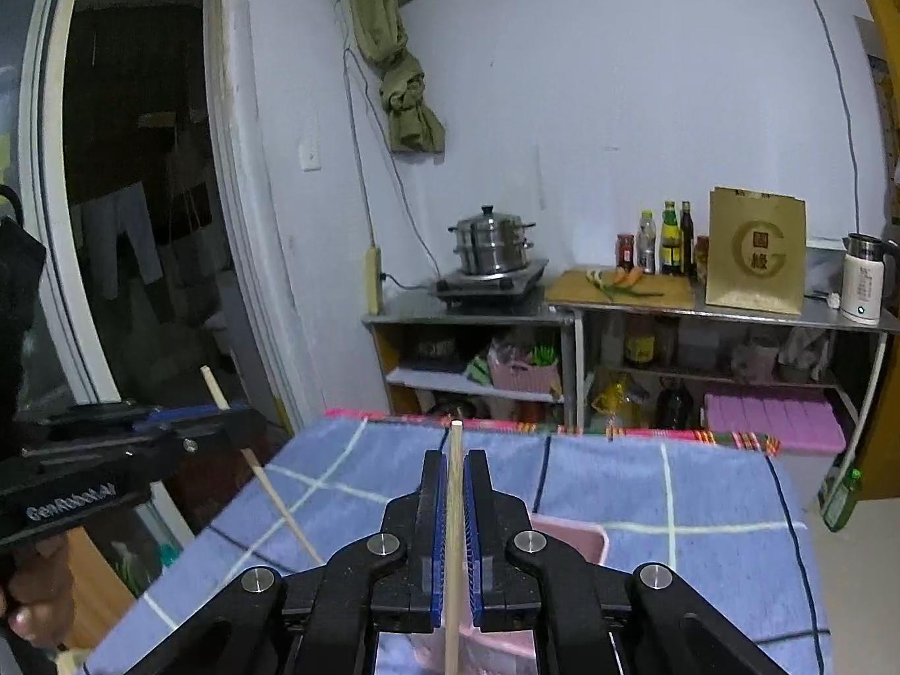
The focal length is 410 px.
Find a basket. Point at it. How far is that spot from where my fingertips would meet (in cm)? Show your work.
Where the fingertips would meet: at (453, 473), depth ≈ 12.9 cm
Basket: at (517, 375), depth ≈ 127.8 cm
Forward = object depth − fingertip depth = 127.8 − 12.9 = 114.9 cm
Right of the fingertips ≈ 21.1 cm
Down from the fingertips ≈ 0.8 cm
Total distance = √(forward² + right² + down²) = √(114.9² + 21.1² + 0.8²) = 116.8 cm
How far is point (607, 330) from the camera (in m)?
1.384
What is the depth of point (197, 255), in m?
2.751
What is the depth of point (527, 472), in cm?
51.8
